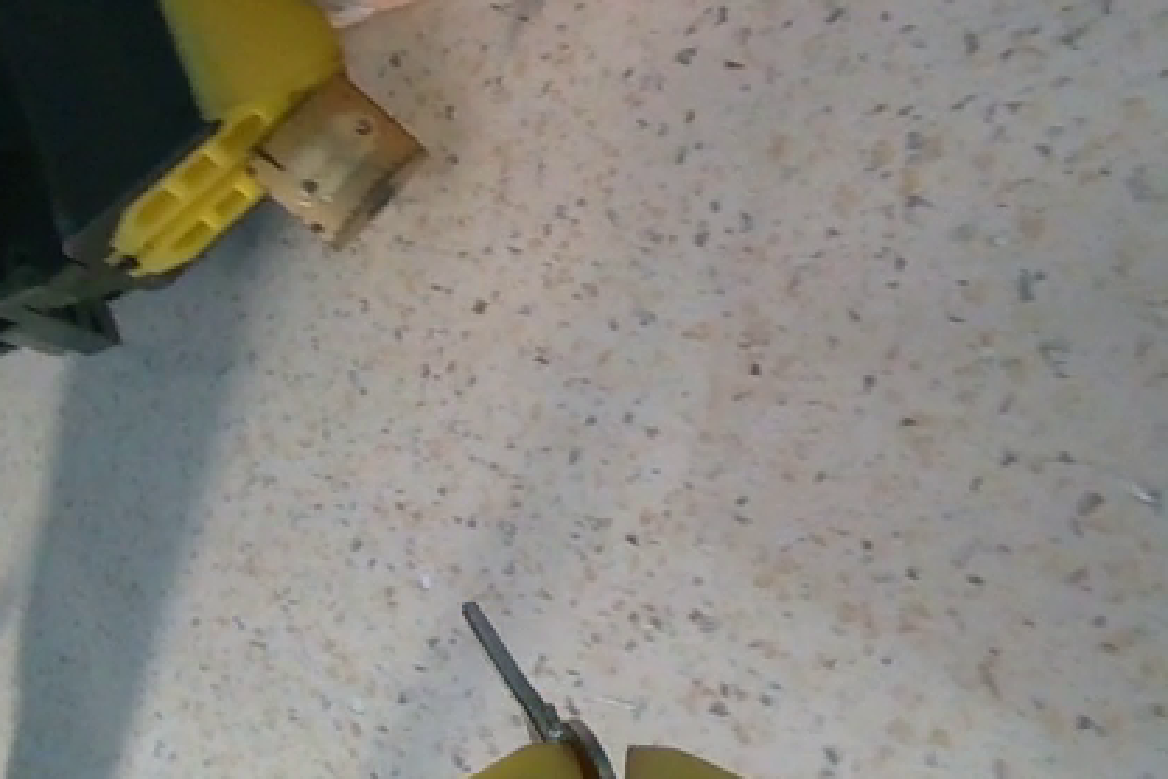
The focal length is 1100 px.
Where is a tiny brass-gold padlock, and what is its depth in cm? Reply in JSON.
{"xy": [348, 169], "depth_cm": 23.3}
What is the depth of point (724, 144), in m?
0.193
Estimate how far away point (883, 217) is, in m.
0.170
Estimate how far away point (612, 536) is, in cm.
20.6
